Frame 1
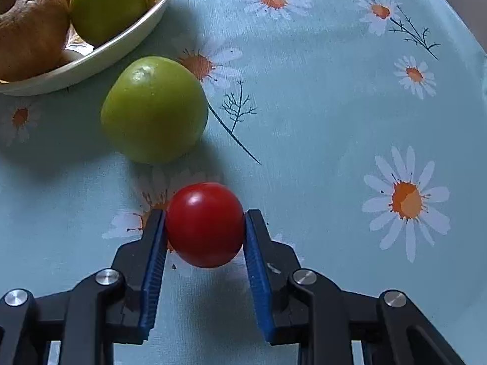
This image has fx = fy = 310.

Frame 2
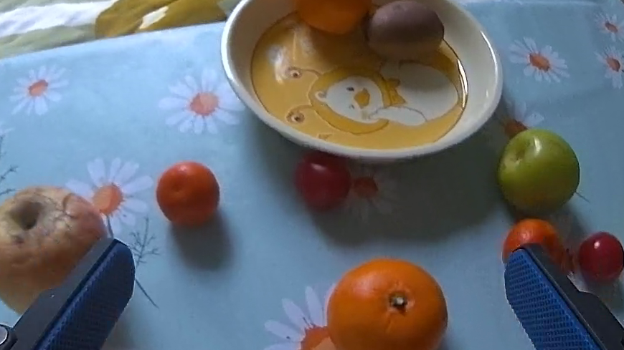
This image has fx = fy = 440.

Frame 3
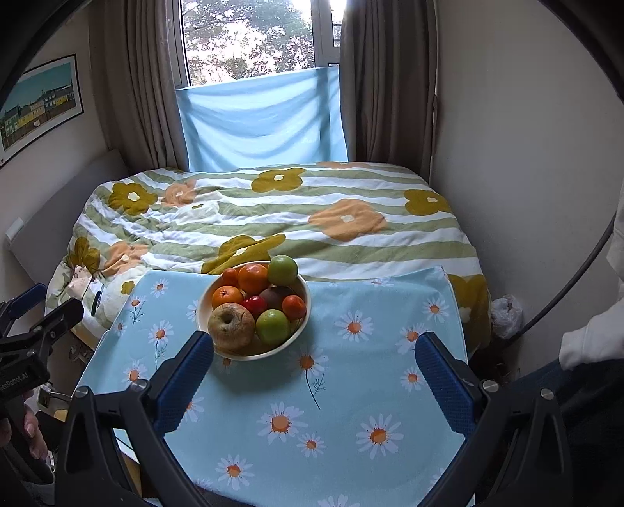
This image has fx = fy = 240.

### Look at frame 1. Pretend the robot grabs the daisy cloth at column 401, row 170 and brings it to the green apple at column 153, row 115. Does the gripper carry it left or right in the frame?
Left

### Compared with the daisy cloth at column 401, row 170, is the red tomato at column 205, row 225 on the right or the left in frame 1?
Left

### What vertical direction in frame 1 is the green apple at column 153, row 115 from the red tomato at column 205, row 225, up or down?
Up

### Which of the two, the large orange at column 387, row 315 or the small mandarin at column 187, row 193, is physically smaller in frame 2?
The small mandarin

